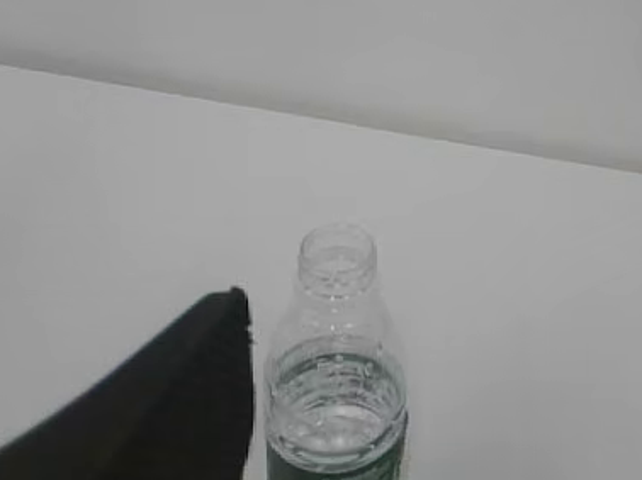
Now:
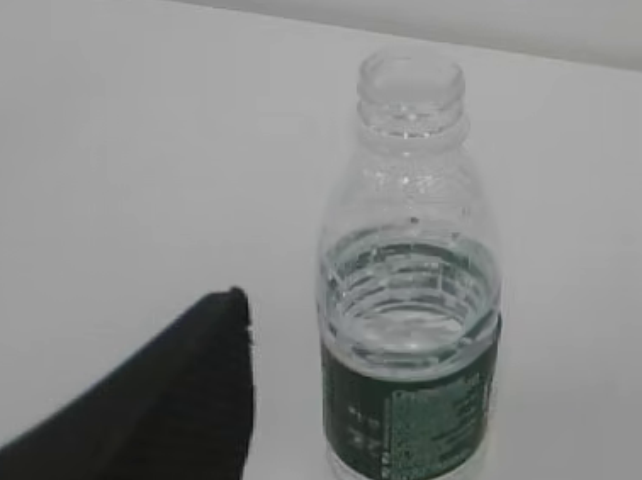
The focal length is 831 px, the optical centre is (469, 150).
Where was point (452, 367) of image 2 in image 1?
[368, 459]
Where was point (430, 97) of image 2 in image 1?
[351, 270]
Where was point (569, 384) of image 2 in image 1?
[469, 452]
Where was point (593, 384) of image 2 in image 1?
[489, 452]
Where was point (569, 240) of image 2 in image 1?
[476, 322]
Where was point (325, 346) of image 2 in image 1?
[269, 444]
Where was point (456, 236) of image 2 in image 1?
[372, 358]
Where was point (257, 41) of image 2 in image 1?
[206, 131]
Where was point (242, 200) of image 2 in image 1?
[194, 290]
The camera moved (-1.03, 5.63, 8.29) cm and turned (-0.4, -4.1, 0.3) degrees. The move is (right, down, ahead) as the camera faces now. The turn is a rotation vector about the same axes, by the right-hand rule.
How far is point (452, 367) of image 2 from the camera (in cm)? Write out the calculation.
Same point in image 1: (368, 459)
Lens distortion: small
Without the rotation = (368, 459) rotated by (0.4, 4.1, -0.3) degrees = (430, 451)
Parallax in y = 451 - 367 = 84 px
Pixels from centre = 451 - 150 = 301 px
Depth = (focal length * move down - pixels from centre * move ahead) / parallax = (831 * 5.63 - 301 * 8.29) / 84 = (4678.53 - 2495.29) / 84 = 2183.24 / 84 = 26.0 cm
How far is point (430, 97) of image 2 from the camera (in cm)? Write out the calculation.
Same point in image 1: (351, 270)
Lens distortion: small
Without the rotation = (351, 270) rotated by (0.4, 4.1, -0.3) degrees = (412, 264)
Parallax in y = 264 - 97 = 167 px
Pixels from centre = 264 - 150 = 114 px
Depth = (focal length * move down - pixels from centre * move ahead) / parallax = (831 * 5.63 - 114 * 8.29) / 167 = (4678.53 - 945.06) / 167 = 3733.47 / 167 = 22.4 cm
